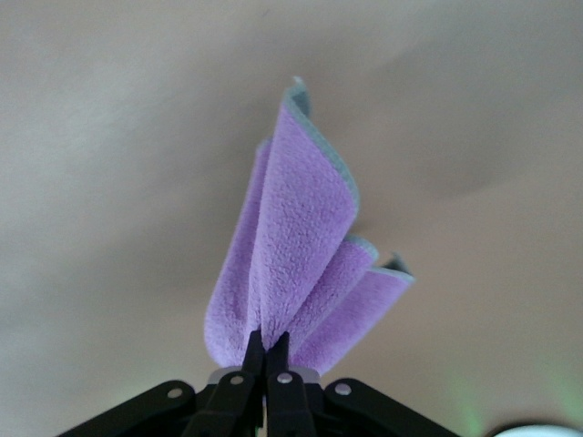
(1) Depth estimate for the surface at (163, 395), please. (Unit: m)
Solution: 0.106 metres, roughly.
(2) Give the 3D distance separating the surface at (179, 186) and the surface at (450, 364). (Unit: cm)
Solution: Somewhere around 41.0 centimetres.
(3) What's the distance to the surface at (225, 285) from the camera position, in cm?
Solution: Depth: 18.5 centimetres.
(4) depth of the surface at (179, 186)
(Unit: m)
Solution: The camera is 0.375 metres from the surface at (179, 186).
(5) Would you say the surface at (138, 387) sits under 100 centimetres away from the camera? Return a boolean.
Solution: True
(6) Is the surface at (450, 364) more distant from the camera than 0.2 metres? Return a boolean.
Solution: True
